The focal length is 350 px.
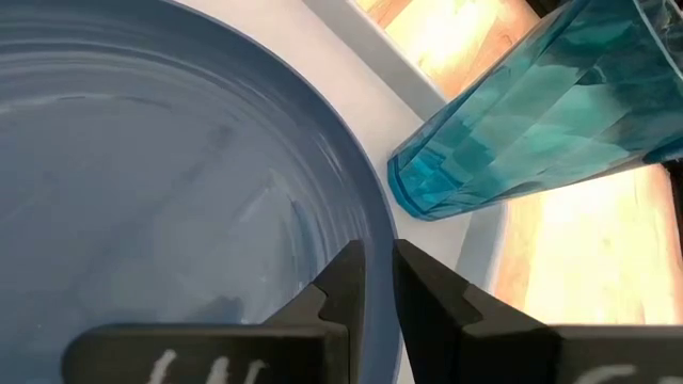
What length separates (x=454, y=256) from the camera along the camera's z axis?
251 mm

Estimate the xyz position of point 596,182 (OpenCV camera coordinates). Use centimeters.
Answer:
(31.7, -1.4, 43.2)

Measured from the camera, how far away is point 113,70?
0.568 feet

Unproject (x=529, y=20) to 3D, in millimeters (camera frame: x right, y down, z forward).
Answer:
(278, -259, 513)

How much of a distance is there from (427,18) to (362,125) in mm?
185

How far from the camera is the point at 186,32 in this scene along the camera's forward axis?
0.576 ft

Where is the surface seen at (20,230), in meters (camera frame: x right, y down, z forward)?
(-0.124, 0.014, 0.132)

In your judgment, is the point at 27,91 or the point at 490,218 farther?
the point at 490,218

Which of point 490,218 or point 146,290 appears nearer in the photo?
point 146,290

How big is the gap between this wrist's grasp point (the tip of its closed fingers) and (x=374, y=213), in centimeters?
8.1

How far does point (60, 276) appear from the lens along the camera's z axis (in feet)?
0.437

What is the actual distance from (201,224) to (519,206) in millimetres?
280

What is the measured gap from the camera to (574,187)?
1.299 feet

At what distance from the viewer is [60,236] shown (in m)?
0.138

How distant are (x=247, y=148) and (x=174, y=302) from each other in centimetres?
8.8

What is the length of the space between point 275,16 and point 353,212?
15.5 centimetres

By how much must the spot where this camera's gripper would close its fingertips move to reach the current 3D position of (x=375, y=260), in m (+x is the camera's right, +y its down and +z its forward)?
(0.007, 0.018, 0.081)

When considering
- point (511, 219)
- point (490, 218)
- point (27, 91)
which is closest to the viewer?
point (27, 91)

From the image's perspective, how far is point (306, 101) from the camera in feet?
0.636

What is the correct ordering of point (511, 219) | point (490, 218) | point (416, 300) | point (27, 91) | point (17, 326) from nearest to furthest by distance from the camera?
point (416, 300) → point (17, 326) → point (27, 91) → point (490, 218) → point (511, 219)

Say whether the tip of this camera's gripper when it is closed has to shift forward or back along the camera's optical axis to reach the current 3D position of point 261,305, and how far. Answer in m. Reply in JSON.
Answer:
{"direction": "forward", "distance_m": 0.060}

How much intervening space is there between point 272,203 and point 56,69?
0.387 feet

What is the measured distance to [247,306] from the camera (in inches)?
6.52

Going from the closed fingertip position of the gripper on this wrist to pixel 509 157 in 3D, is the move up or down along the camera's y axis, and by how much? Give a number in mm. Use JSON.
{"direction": "up", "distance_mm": 37}

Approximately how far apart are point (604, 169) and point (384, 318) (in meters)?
0.124

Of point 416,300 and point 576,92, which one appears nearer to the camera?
point 416,300

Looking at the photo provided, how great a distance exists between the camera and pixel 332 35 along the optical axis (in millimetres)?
268
